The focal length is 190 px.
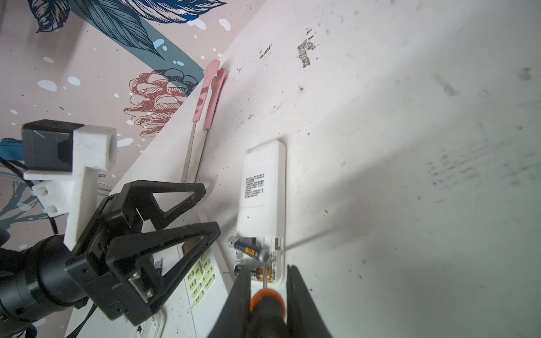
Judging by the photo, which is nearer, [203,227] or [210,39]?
[203,227]

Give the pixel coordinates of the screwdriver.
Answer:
[267,304]

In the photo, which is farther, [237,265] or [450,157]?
[237,265]

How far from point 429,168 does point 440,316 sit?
77mm

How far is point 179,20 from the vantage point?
1.351 ft

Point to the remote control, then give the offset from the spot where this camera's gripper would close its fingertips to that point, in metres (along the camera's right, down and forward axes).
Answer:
(263,190), offset (-0.005, -0.028, 0.094)

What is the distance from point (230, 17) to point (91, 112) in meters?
0.460

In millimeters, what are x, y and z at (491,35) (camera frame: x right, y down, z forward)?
(145, -80, 124)

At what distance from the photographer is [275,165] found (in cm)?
19.2

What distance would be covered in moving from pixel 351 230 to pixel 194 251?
0.134 m

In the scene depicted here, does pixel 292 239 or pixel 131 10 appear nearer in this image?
pixel 292 239

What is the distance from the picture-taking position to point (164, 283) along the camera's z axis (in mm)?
160

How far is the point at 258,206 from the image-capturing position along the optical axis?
18.5 centimetres

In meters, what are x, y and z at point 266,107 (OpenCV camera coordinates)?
(-0.005, -0.075, 0.258)

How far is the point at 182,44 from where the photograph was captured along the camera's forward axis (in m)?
0.444

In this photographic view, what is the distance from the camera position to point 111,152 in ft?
0.513

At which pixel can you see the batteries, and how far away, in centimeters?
(248, 249), 16.8 centimeters

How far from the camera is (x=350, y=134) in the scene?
16.5 cm

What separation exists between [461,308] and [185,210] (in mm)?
258

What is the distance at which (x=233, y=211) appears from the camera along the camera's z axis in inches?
9.03
